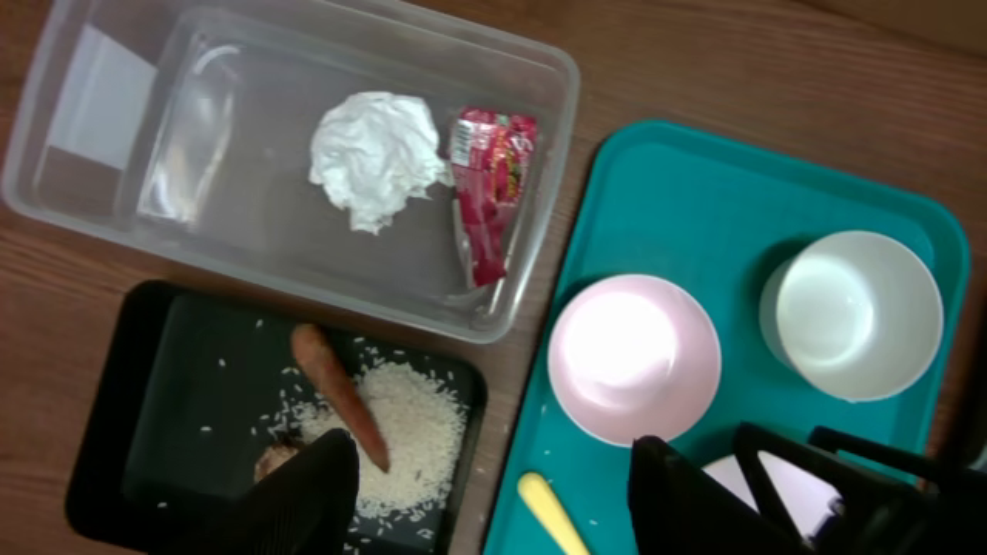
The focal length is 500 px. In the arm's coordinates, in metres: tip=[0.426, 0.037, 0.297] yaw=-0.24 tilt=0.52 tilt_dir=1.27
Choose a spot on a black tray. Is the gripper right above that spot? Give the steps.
Black tray: pixel (151, 461)
Spot straight below the gripper: (481, 345)
Offset right in the picture: about -0.256 m
Offset up in the picture: about -0.093 m
Picture right, in the arm's axes = (cos(yaw), sin(yaw)) = (cos(-0.24), sin(-0.24)) = (0.971, -0.238)
Picture up, in the arm's axes = (-sin(yaw), cos(yaw)) = (0.238, 0.971)
Move = offset right * picture right + offset up * picture up = -0.256 * (0.971, -0.238) + (-0.093) * (0.238, 0.971) = (-0.271, -0.029) m
Goal = tip + move = (0.426, 0.037) + (-0.271, -0.029) = (0.155, 0.008) m
Distance to move = sqrt((-0.271)^2 + (-0.029)^2) = 0.273 m
Lined up (within 0.02 m)? 0.273 >= 0.02, so no
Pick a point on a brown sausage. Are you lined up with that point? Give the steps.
Brown sausage: pixel (313, 353)
Spot straight below the gripper: (481, 345)
Offset right in the picture: about -0.123 m
Offset up in the picture: about -0.005 m
Picture right, in the arm's axes = (cos(yaw), sin(yaw)) = (cos(-0.24), sin(-0.24)) = (0.971, -0.238)
Picture up, in the arm's axes = (-sin(yaw), cos(yaw)) = (0.238, 0.971)
Move = offset right * picture right + offset up * picture up = -0.123 * (0.971, -0.238) + (-0.005) * (0.238, 0.971) = (-0.121, 0.024) m
Goal = tip + move = (0.426, 0.037) + (-0.121, 0.024) = (0.305, 0.061) m
Distance to move = sqrt((-0.121)^2 + 0.024^2) = 0.123 m
Lined up (within 0.02 m)? 0.123 >= 0.02, so no
